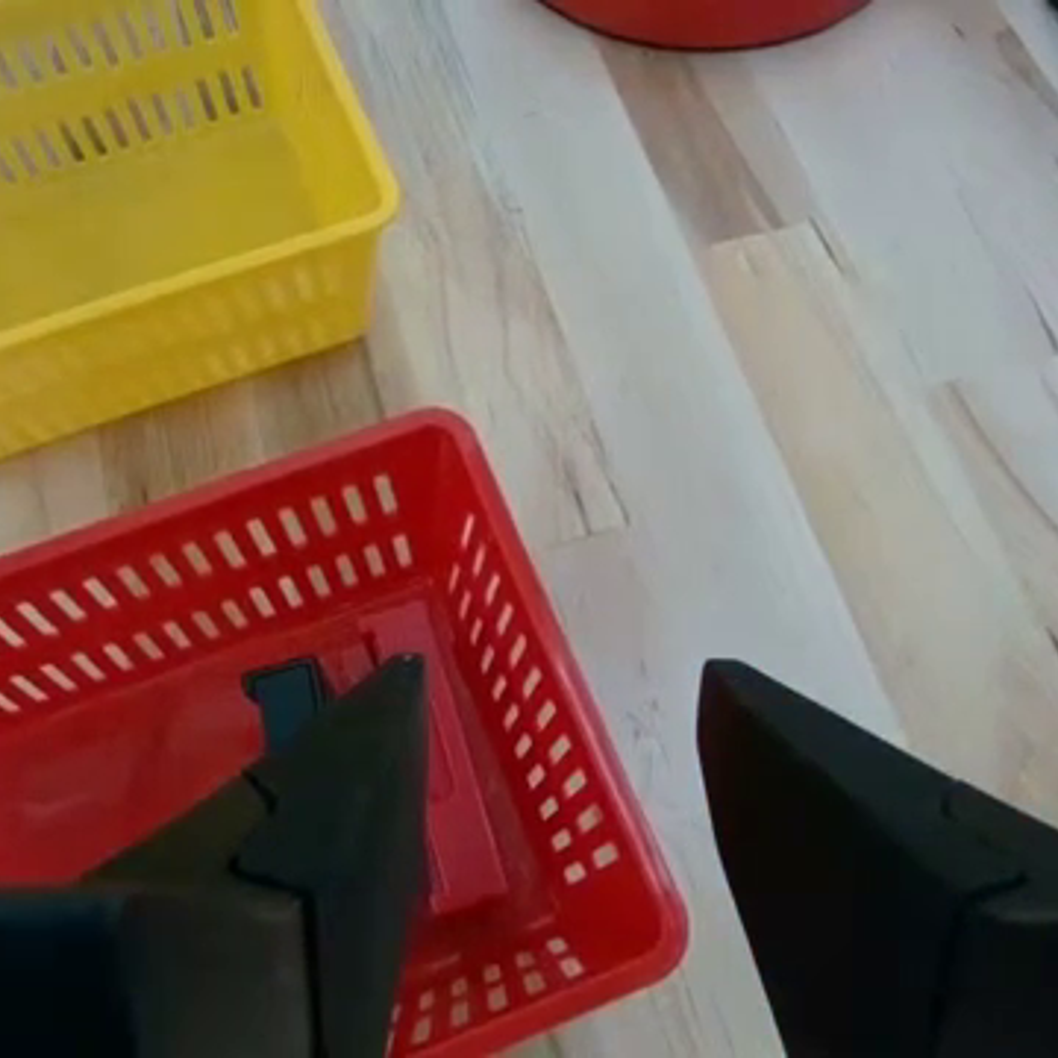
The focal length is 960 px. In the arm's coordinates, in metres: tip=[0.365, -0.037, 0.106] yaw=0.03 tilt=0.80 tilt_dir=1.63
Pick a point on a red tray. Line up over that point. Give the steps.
Red tray: pixel (536, 706)
Spot straight below the gripper: (544, 825)
Error right in the picture ≈ -0.001 m
Error up in the picture ≈ 0.020 m
Picture right, in the arm's axes = (cos(yaw), sin(yaw)) = (cos(0.03), sin(0.03)) = (1.000, 0.030)
Picture up, in the arm's axes = (-sin(yaw), cos(yaw)) = (-0.030, 1.000)
Move = error right × picture right + error up × picture up = -0.001 × (1.000, 0.030) + 0.020 × (-0.030, 1.000) = (-0.002, 0.020) m
New position = tip + move = (0.365, -0.037) + (-0.002, 0.020) = (0.363, -0.017) m
Distance to move = √((-0.002)² + 0.020²) = 0.02010 m
Lined up before moving (within 0.02 m)? 0.02010 ≥ 0.02, so no
